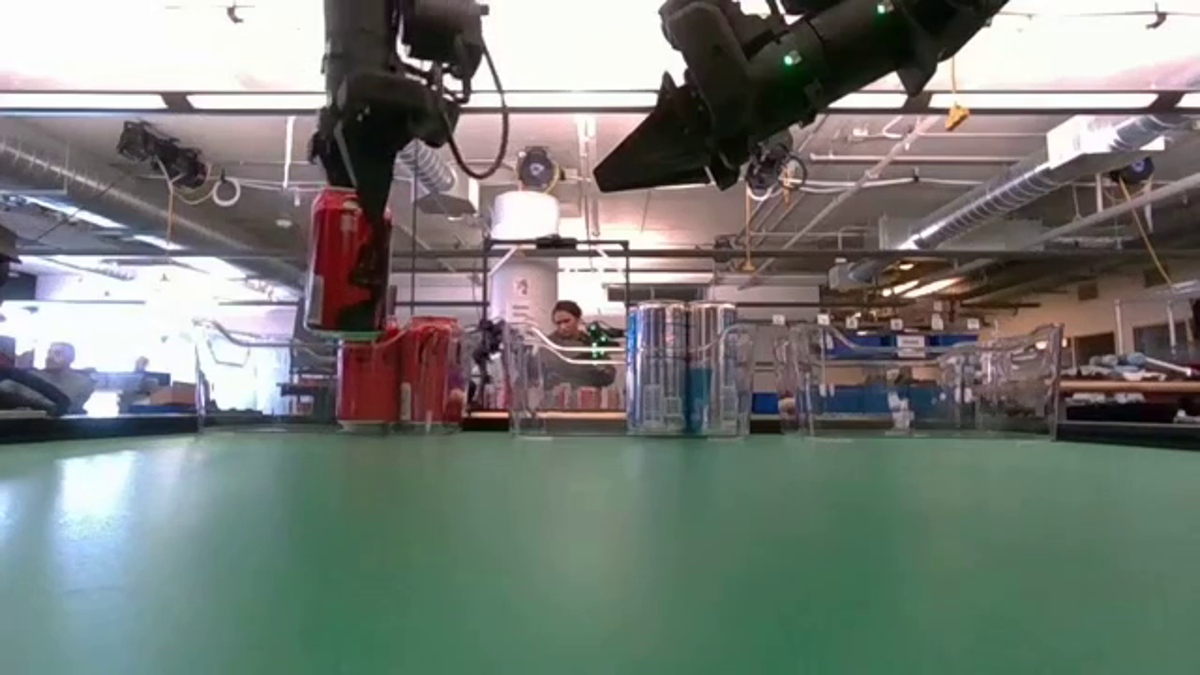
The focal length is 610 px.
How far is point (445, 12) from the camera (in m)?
0.534
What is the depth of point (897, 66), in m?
0.376
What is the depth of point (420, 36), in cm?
53.3
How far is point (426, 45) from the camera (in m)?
0.539
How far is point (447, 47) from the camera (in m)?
0.546
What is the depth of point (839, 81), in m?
0.370
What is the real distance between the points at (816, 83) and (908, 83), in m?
0.069
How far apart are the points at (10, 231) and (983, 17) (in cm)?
65.2
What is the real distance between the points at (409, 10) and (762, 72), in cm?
33.2
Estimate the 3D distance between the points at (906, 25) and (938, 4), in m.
0.031
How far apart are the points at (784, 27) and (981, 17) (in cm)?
11.6
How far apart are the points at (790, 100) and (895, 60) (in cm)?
6.7
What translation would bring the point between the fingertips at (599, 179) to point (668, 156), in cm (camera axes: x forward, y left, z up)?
-3.3, -4.3, 0.5
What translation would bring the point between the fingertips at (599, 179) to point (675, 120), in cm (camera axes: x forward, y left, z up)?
-3.0, -4.9, 2.9
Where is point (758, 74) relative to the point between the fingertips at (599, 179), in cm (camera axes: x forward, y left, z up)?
-4.9, -9.6, 5.0
